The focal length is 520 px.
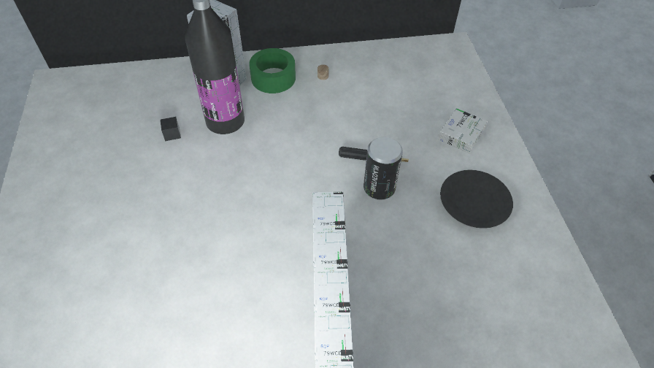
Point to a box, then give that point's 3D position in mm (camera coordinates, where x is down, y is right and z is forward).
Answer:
(462, 130), at (-117, 295, 1130)

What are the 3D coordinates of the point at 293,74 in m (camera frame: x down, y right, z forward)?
(-0.261, -0.079, 1.232)

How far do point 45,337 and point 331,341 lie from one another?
51.7 centimetres

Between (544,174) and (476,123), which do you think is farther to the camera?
(544,174)

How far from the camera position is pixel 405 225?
1.01 m

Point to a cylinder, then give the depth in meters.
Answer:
[322, 71], 1.243 meters

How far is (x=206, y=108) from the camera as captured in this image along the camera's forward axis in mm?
1096

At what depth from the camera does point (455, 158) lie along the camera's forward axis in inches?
43.89

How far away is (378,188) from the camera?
3.317 feet

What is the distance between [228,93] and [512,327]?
698 mm

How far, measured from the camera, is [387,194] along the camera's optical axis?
103.0cm

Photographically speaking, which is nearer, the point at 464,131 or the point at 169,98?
the point at 464,131

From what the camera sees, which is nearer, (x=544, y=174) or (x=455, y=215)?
(x=455, y=215)

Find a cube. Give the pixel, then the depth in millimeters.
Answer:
[170,128], 1111 millimeters

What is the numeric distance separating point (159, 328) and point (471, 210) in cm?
62.1

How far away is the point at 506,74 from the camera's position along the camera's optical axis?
2.22 metres

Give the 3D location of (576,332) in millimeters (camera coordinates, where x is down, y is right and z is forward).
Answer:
(253, 425, 881)

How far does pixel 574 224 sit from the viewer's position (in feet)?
5.75

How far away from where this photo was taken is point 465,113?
1.16 meters

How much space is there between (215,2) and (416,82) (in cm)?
50.1
